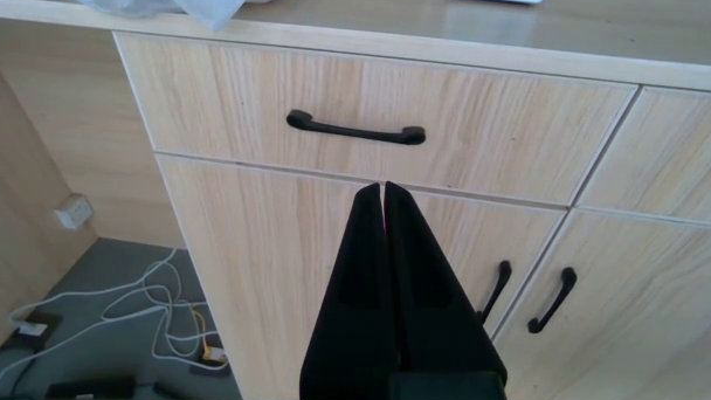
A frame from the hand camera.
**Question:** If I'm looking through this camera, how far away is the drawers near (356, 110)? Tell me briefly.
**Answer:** In camera coordinates, the drawers near (356, 110) has a depth of 33.0 centimetres.

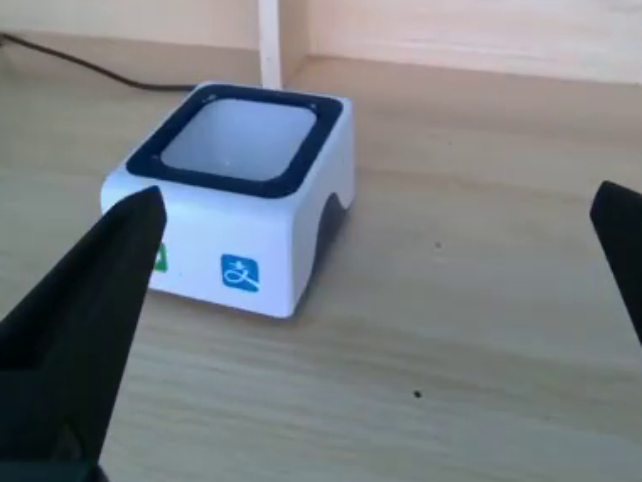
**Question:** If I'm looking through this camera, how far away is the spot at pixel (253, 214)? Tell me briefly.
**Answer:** In camera coordinates, the spot at pixel (253, 214) has a depth of 22.8 centimetres.

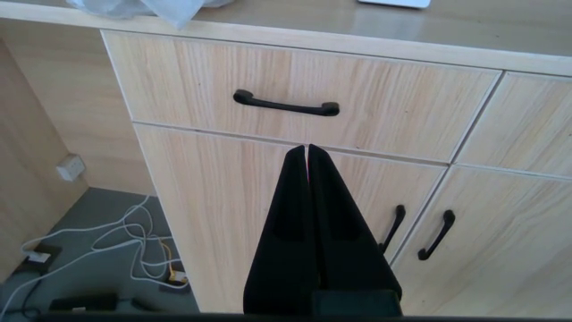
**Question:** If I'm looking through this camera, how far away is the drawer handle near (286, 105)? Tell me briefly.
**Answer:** In camera coordinates, the drawer handle near (286, 105) has a depth of 32.8 centimetres.

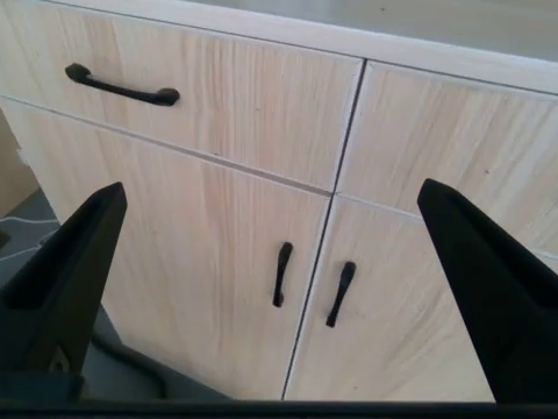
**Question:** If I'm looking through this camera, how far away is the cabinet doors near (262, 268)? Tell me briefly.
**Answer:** In camera coordinates, the cabinet doors near (262, 268) has a depth of 45.8 centimetres.

